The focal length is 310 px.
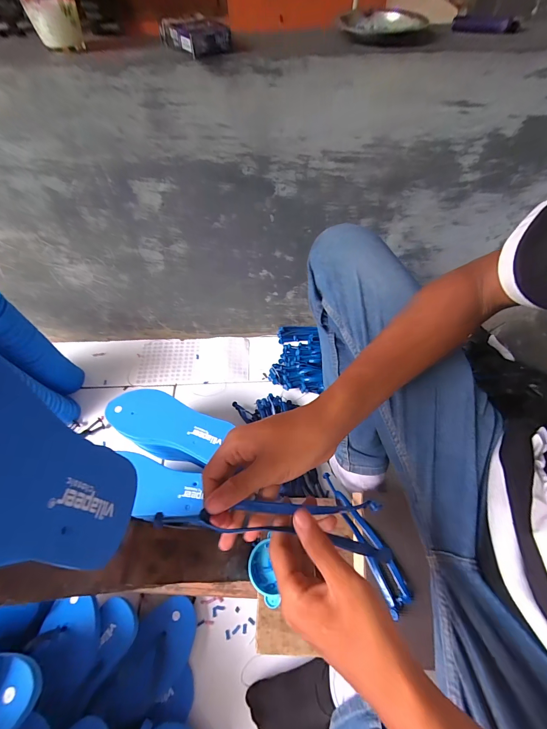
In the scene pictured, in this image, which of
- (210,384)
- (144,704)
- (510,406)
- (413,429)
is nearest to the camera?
(413,429)

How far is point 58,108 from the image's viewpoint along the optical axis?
1.337 feet

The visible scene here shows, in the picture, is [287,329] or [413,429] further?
[287,329]

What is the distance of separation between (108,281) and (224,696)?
748 millimetres

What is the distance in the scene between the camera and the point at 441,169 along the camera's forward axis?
478 millimetres

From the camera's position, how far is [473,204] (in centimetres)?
52.0

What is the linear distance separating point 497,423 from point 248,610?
18.76 inches

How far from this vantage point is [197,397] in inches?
28.26

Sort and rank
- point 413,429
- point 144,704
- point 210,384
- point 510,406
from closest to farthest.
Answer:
1. point 413,429
2. point 144,704
3. point 510,406
4. point 210,384

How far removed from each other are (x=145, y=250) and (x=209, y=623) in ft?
2.16

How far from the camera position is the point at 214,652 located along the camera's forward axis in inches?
18.55

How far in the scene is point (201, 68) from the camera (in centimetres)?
38.1

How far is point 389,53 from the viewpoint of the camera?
37.1cm

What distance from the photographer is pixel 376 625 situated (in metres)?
0.20

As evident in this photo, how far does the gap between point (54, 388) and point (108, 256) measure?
1.002ft

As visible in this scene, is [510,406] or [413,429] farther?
[510,406]

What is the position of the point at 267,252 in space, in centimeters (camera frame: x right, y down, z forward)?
(-1.2, -21.3, 59.5)

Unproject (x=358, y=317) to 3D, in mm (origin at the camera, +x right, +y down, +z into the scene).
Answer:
(108, -59, 393)

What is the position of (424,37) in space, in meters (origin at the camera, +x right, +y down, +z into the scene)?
(0.177, -0.383, 0.373)

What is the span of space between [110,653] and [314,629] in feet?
1.31

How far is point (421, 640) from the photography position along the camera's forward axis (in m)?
0.38

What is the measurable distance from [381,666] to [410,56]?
1.949 feet

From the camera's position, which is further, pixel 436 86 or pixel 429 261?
pixel 429 261
